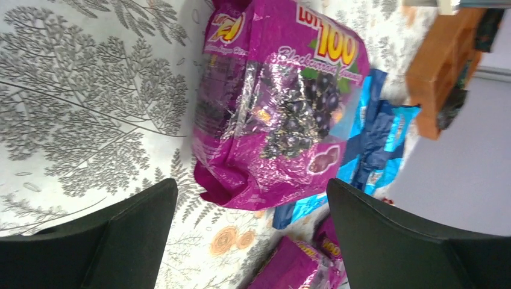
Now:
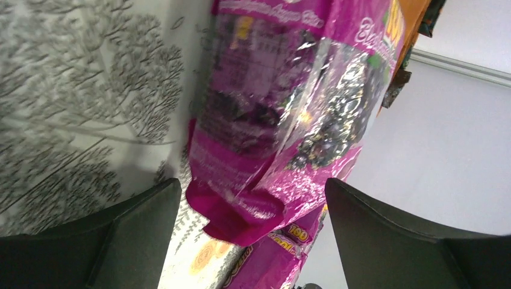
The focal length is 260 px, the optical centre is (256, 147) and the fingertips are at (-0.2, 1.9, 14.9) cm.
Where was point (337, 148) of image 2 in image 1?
[301, 141]
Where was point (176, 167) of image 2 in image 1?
[189, 155]
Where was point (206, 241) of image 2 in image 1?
[224, 226]
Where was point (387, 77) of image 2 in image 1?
[348, 87]
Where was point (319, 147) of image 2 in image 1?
[285, 140]
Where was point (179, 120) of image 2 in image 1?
[188, 122]
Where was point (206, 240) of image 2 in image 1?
[224, 225]
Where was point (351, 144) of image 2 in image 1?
[315, 139]
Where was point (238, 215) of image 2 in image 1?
[220, 185]
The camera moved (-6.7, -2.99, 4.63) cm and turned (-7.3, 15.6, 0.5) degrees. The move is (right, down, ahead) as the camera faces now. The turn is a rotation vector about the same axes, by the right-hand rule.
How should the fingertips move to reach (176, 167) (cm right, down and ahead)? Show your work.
In image 1: (189, 155)
Lens distortion: small
Corrected for the turn = (189, 155) rotated by (7.3, -15.6, -0.5) degrees = (105, 122)
Disparity in x = 105 − 176 = -71 px
Pixels from centre = 105 − 256 = -151 px
Depth = (focal length × move right − pixels from centre × move ahead) / disparity = (260 × (-6.7) − (-151) × 4.63) / (-71) = (-1742 − (-699.13)) / (-71) = -1042.87 / (-71) = 14.7 cm
Right of the camera = (x − centre x) × depth / focal length = (176 − 256) × 14.7 / 260 = -4.5 cm
Down from the camera = (y − centre y) × depth / focal length = (167 − 147) × 14.7 / 260 = 1.1 cm
Offset = (right, down, depth) − fingertips = (-4.5, 1.1, 14.7) − (-0.2, 1.9, 14.9) = (-4.3, -0.8, -0.2) cm
Is that point where the fingertips would close? maybe
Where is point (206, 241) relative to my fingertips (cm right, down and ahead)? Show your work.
In image 1: (224, 226)
Lens distortion: small
Corrected for the turn = (224, 226) rotated by (7.3, -15.6, -0.5) degrees = (150, 196)
Disparity in x = 150 − 206 = -56 px
Pixels from centre = 150 − 256 = -106 px
Depth = (focal length × move right − pixels from centre × move ahead) / disparity = (260 × (-6.7) − (-106) × 4.63) / (-56) = (-1742 − (-490.78)) / (-56) = -1251.22 / (-56) = 22.3 cm
Right of the camera = (x − centre x) × depth / focal length = (206 − 256) × 22.3 / 260 = -4.3 cm
Down from the camera = (y − centre y) × depth / focal length = (241 − 147) × 22.3 / 260 = 8.1 cm
Offset = (right, down, depth) − fingertips = (-4.3, 8.1, 22.3) − (-0.2, 1.9, 14.9) = (-4.1, 6.2, 7.4) cm
Is that point where the fingertips would close? no
